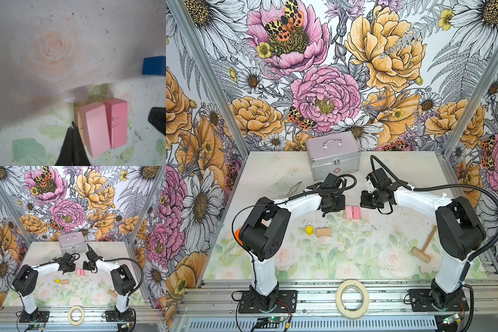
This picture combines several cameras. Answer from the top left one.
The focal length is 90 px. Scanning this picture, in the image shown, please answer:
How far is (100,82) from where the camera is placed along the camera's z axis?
0.153m

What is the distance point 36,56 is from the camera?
107mm

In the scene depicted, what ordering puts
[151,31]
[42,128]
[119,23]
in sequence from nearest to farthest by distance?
[42,128], [119,23], [151,31]

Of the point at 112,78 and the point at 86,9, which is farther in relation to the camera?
the point at 112,78

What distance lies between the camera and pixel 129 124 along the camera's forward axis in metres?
0.192

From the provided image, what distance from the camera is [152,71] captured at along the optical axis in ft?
0.583

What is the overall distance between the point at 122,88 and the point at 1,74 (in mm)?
179

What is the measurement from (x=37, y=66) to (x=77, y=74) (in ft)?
0.177

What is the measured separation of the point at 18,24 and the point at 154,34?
240 millimetres

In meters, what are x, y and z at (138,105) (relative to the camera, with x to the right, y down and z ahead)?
(0.109, 0.041, 0.199)

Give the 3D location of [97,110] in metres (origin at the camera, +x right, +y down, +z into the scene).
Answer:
(0.018, 0.032, 0.118)

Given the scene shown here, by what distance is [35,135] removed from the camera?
116 millimetres

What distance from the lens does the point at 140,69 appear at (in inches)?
7.54

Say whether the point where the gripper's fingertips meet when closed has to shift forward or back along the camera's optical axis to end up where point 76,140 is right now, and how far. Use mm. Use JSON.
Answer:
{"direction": "back", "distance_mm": 20}

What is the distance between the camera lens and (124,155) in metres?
0.195

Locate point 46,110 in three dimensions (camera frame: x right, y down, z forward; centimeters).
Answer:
(-4.8, 3.4, 11.9)

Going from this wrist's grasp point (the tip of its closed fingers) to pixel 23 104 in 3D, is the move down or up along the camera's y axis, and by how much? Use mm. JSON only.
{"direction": "up", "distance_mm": 24}

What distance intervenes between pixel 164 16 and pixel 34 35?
0.258 m

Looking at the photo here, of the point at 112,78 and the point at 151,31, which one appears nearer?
the point at 112,78

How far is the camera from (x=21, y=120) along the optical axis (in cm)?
10.7

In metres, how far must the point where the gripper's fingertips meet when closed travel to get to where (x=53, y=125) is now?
0.043

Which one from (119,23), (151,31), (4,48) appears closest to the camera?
(4,48)

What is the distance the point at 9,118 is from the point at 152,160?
0.307 meters

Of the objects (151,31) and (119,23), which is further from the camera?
(151,31)

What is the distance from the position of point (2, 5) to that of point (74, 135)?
142 millimetres

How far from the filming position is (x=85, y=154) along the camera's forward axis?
0.065 m

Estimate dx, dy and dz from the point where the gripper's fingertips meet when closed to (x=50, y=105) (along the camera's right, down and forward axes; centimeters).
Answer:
(-3.2, -2.0, 2.6)
